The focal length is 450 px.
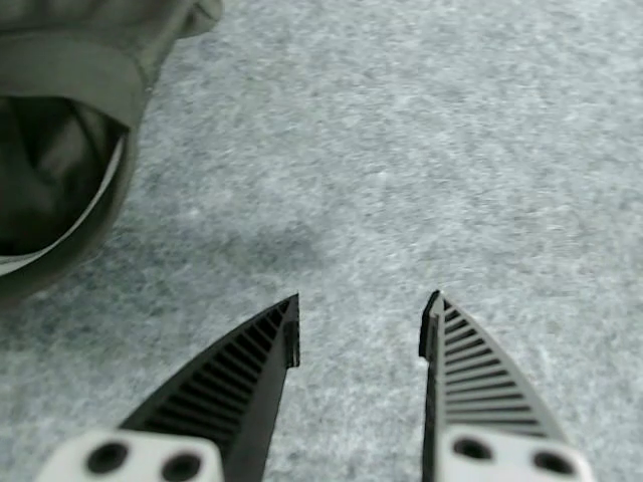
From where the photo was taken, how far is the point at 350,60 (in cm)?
17.8

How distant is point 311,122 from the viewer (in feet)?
0.564

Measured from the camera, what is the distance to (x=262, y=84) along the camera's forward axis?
0.171 meters

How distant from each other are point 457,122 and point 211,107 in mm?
96

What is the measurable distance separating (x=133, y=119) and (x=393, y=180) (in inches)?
3.65

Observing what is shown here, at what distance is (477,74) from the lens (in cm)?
18.6

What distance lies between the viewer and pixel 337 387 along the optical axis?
157mm

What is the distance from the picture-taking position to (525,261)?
17.5cm

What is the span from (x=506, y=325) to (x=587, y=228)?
2.10 inches

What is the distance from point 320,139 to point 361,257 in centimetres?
4.7

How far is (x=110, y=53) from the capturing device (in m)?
0.126

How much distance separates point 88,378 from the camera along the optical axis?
146 mm

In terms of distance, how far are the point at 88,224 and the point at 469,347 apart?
112mm

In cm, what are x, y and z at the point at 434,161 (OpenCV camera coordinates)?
(4.4, -3.1, 17.7)

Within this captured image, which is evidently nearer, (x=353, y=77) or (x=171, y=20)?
(x=171, y=20)

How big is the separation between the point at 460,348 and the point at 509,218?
92 millimetres

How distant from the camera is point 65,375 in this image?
0.475 feet

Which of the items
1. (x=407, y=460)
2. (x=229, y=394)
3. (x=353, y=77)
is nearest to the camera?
(x=229, y=394)

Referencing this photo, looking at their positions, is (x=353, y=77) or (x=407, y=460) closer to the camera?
(x=407, y=460)

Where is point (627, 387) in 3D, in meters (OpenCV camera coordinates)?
(0.117, 0.055, 0.173)

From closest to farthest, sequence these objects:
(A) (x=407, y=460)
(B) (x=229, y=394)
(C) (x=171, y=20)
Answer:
1. (B) (x=229, y=394)
2. (C) (x=171, y=20)
3. (A) (x=407, y=460)

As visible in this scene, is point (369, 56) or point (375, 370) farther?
point (369, 56)

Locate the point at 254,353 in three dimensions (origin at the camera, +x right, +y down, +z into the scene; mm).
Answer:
(-16, 27, 107)
